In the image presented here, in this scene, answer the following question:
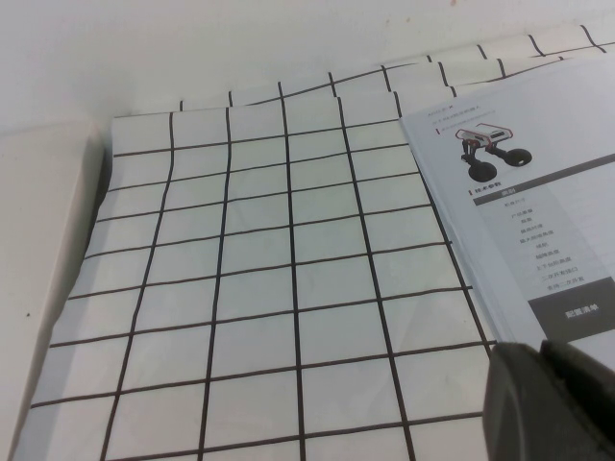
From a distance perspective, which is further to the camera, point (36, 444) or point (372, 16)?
point (372, 16)

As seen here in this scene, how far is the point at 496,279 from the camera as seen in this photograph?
339 millimetres

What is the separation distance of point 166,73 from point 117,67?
0.047m

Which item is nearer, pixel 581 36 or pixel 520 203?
pixel 520 203

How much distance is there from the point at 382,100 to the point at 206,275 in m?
0.245

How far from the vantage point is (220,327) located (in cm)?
35.3

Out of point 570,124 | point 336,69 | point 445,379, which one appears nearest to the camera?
point 445,379

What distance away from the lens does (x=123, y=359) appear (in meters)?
0.347

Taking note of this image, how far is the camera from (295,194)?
444 millimetres

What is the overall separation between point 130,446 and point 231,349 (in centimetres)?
7.3

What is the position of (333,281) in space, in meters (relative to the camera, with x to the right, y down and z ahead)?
(0.019, 0.027, 0.365)

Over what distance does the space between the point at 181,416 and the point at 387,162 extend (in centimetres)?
24.8

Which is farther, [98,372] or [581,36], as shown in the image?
[581,36]

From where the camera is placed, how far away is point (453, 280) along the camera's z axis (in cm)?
34.7

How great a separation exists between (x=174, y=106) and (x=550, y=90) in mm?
356

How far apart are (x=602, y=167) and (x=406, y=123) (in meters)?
0.161

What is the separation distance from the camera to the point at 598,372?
0.314 ft

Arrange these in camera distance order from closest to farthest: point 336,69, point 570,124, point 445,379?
point 445,379, point 570,124, point 336,69

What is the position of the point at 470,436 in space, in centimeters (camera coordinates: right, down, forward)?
(7.8, 9.3, 27.3)

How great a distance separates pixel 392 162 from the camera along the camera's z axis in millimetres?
452

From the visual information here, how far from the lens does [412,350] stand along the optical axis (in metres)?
0.315

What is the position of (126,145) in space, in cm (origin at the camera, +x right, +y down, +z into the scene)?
(-16.1, -8.5, 53.0)

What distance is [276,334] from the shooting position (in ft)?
1.116
